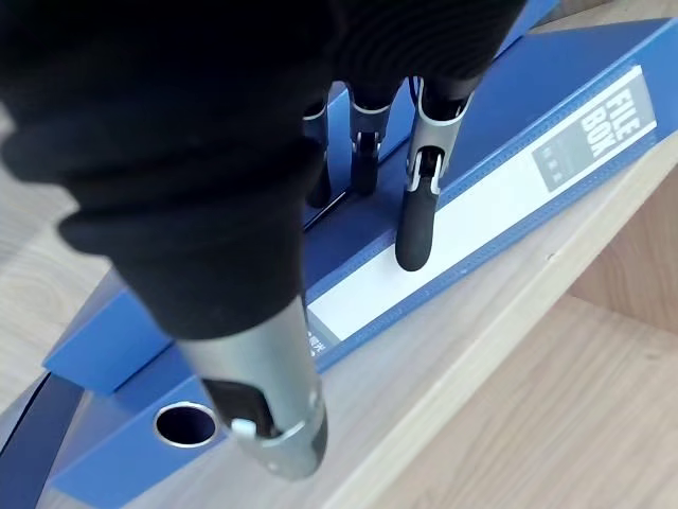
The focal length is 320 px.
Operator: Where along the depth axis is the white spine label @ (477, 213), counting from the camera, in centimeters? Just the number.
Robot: 14.7
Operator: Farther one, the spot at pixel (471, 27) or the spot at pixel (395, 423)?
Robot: spot at pixel (395, 423)
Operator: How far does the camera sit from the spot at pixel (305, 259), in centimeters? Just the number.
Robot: 17.1
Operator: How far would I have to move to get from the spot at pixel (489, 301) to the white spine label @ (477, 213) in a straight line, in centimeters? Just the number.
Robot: 4.1
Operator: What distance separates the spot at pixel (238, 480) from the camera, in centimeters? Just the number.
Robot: 15.4
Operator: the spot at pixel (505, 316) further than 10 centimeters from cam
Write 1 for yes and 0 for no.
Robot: 1
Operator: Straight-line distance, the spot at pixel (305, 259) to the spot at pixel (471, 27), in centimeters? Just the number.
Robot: 12.3
